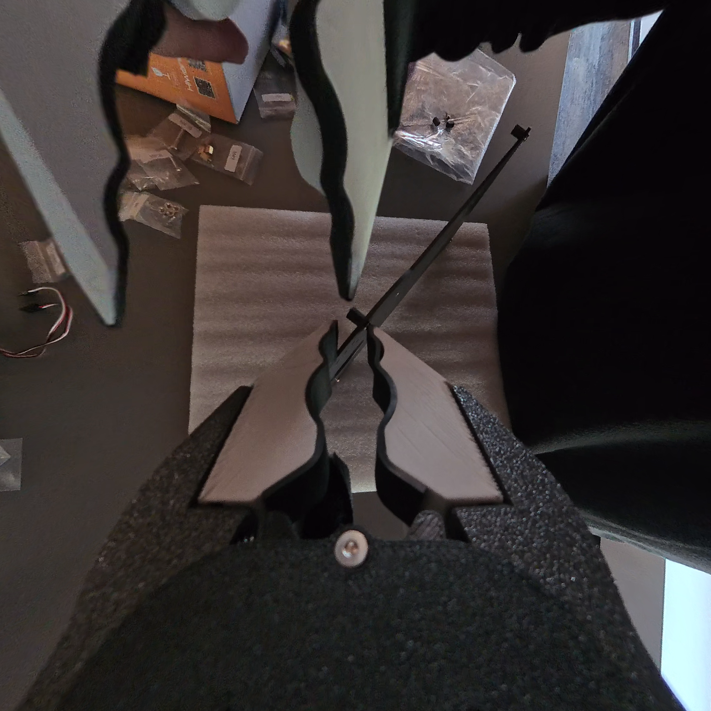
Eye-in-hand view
From the viewpoint of this photo, the surface at (699, 331) is 16.3 centimetres away.
Behind the surface at (317, 93), at a greater camera distance, sits the surface at (248, 331), by 18.7 centimetres.
The distance from the camera to the white foam sheet seen at (269, 288) is 29.3 centimetres.
Looking through the camera, the surface at (456, 246) is about 33.5 centimetres away.
The actual distance between the white foam sheet seen at (269, 288) and the orange box seen at (180, 84) is close to 21.0 centimetres.
Of the surface at (667, 444) and the orange box seen at (180, 84), the one farther from the camera is the orange box seen at (180, 84).
The range offset of the surface at (34, 224) beyond the surface at (700, 313) is 10.7 centimetres.
The actual distance between the surface at (700, 313) and the surface at (317, 93) is close to 22.1 centimetres.
